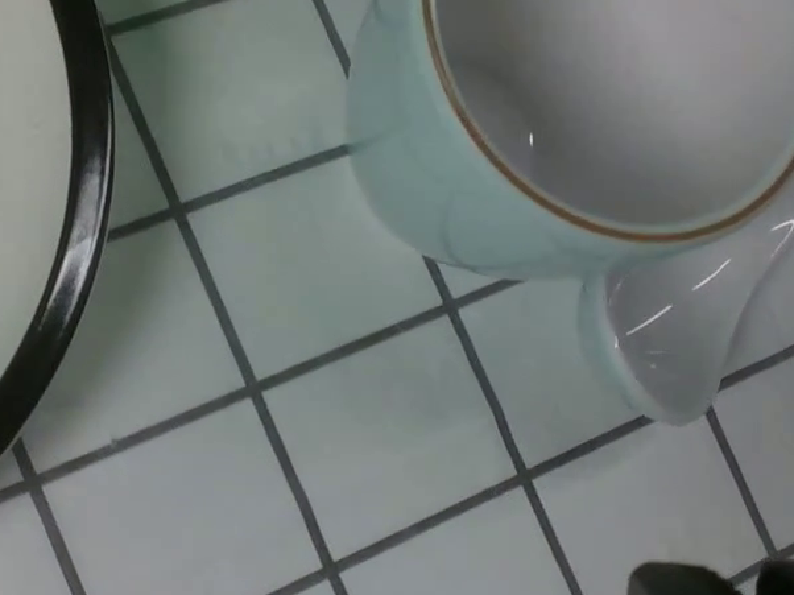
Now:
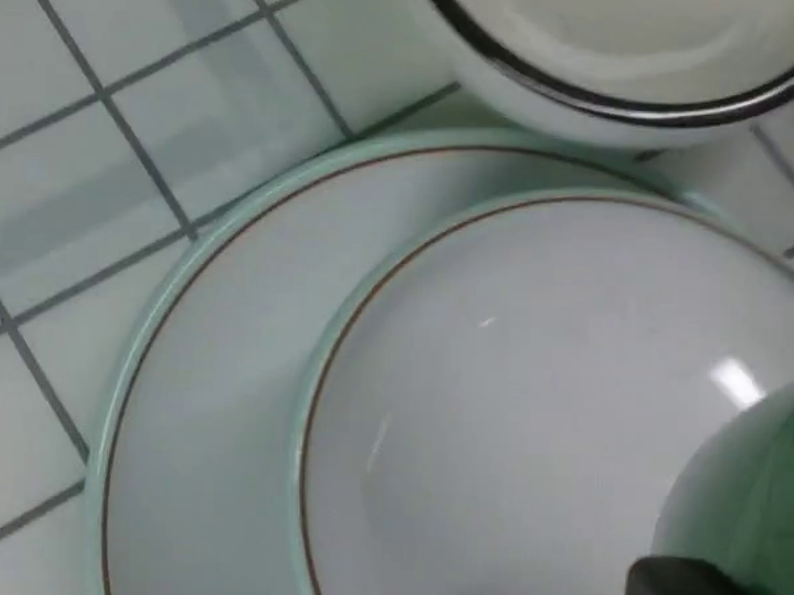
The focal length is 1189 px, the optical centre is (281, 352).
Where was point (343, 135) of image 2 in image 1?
out of view
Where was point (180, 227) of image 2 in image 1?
out of view
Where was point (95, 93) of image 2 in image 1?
out of view
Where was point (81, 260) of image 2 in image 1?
out of view
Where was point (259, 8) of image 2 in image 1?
out of view
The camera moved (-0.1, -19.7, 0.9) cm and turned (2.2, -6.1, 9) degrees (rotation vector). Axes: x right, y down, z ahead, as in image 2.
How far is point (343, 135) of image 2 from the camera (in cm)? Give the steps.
Match in image 1: out of view, so can't triangulate
Estimated depth: about 28.9 cm
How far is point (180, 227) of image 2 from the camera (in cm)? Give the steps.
Match in image 1: out of view, so can't triangulate
Estimated depth: about 27.6 cm
